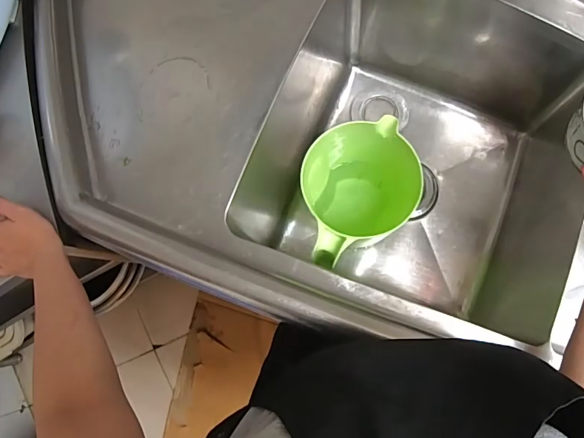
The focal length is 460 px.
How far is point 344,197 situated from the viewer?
2.714 ft

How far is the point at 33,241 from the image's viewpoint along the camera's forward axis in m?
0.43

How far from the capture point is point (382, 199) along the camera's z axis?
827 millimetres

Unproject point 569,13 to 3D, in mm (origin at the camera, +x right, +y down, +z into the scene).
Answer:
(386, -312, 522)

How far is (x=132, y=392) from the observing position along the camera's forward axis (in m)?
1.32

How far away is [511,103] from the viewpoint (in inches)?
32.52

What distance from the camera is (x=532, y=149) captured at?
823 mm

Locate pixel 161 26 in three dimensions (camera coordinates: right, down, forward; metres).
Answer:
(-0.191, -0.271, 0.583)

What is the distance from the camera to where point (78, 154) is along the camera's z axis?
542mm

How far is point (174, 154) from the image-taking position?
0.54 metres

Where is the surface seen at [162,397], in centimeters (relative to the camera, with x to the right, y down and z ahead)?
(-42.3, 54.5, 131.3)

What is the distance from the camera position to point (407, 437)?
0.23 meters
